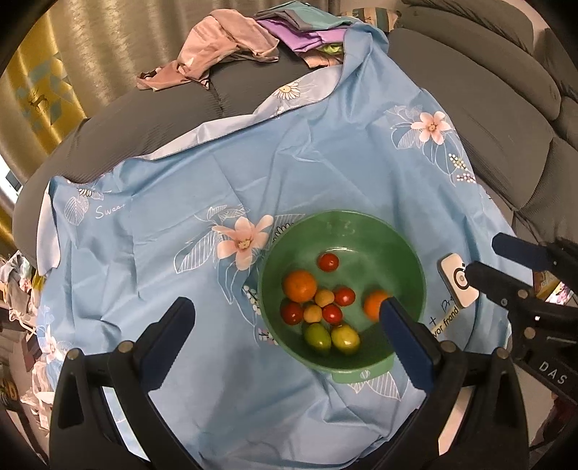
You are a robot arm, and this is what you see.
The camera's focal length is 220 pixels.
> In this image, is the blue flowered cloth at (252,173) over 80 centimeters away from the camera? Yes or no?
No
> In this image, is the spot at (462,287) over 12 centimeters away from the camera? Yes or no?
Yes
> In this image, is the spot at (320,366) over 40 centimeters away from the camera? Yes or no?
No
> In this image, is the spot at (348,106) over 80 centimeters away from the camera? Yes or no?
No
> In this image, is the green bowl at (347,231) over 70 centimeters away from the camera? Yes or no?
No
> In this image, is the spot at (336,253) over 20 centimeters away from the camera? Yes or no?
Yes
